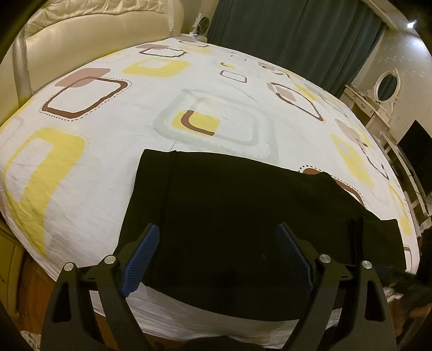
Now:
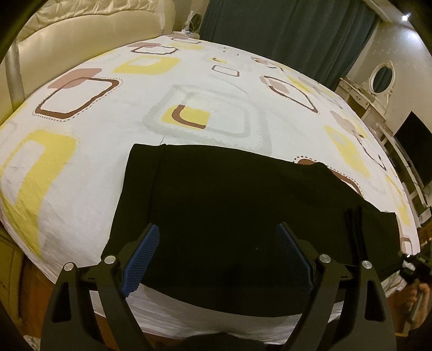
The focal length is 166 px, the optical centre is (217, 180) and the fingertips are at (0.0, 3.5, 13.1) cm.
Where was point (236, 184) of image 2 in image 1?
[245, 192]
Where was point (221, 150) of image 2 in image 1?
[230, 158]
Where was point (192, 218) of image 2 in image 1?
[202, 224]
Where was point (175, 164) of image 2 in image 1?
[186, 171]
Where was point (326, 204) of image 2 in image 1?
[329, 213]
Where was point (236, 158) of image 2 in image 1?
[244, 166]
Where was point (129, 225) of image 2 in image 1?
[140, 230]
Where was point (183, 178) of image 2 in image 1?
[194, 185]
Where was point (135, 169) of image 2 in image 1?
[146, 175]
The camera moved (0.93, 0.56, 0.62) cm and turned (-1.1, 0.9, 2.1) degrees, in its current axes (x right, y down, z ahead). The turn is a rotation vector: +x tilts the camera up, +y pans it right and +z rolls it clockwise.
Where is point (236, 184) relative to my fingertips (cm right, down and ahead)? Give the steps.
In image 1: (245, 192)
Lens distortion: small
Without the rotation = (245, 192) rotated by (1.1, -0.9, -2.1) degrees = (243, 188)
Parallax in x = 243 - 236 = 7 px, too small to triangulate
Depth ~ 19.9 cm
Right of the camera = (x - centre x) * depth / focal length = (236 - 217) * 19.9 / 166 = 2.3 cm
Down from the camera = (y - centre y) * depth / focal length = (184 - 180) * 19.9 / 166 = 0.5 cm
From the fingertips = (right, down, depth) - fingertips = (2.3, 0.5, 19.9) - (0.0, 3.5, 13.1) = (2.3, -3.0, 6.8) cm
Would the fingertips close on that exact spot? no
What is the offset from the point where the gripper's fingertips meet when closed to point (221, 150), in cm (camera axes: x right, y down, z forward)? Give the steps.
In image 1: (230, 158)
Lens distortion: small
Without the rotation = (230, 158) rotated by (1.1, -0.9, -2.1) degrees = (227, 154)
Parallax in x = 227 - 221 = 6 px, too small to triangulate
Depth ~ 22.2 cm
Right of the camera = (x - centre x) * depth / focal length = (221 - 217) * 22.2 / 166 = 0.5 cm
Down from the camera = (y - centre y) * depth / focal length = (150 - 180) * 22.2 / 166 = -4.0 cm
From the fingertips = (right, down, depth) - fingertips = (0.5, -4.0, 22.2) - (0.0, 3.5, 13.1) = (0.5, -7.5, 9.1) cm
Would the fingertips close on that exact spot? no
